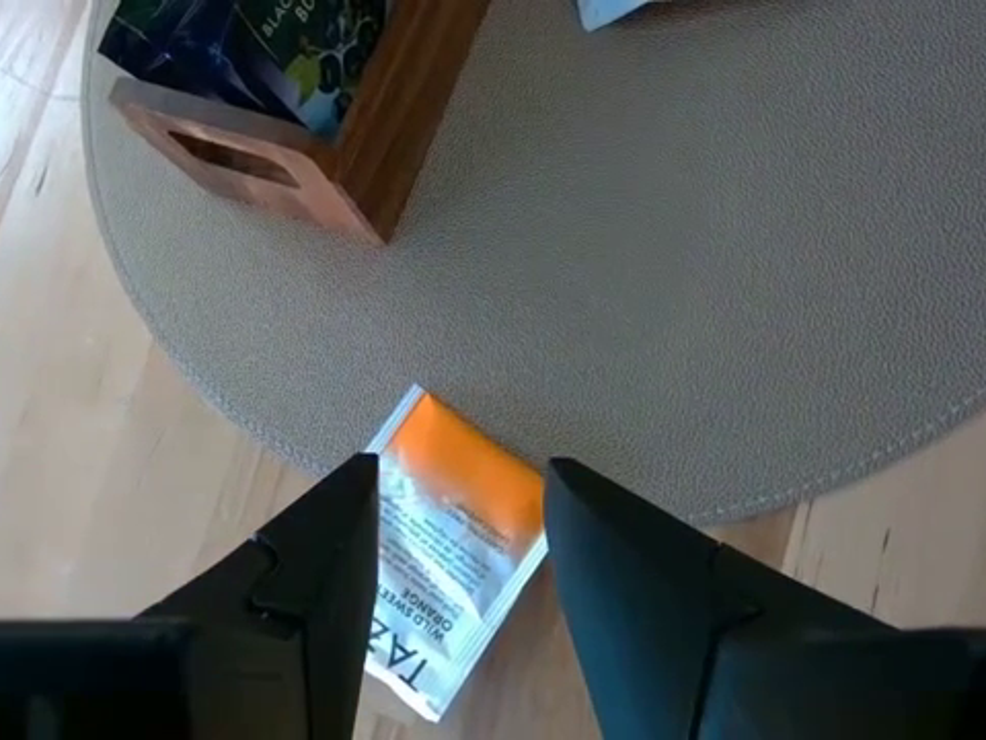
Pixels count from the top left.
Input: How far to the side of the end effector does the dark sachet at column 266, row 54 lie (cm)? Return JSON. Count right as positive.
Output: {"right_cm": -5.1}
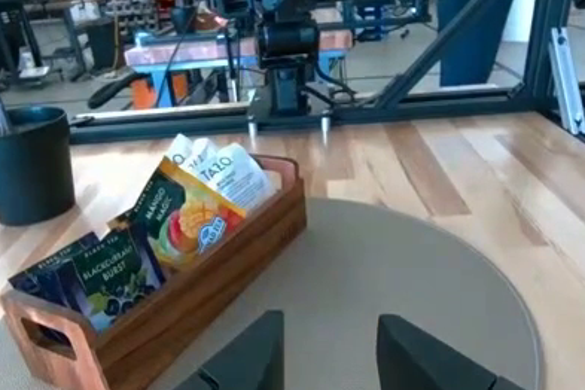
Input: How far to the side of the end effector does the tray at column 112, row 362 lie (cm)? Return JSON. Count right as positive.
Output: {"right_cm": -11.4}
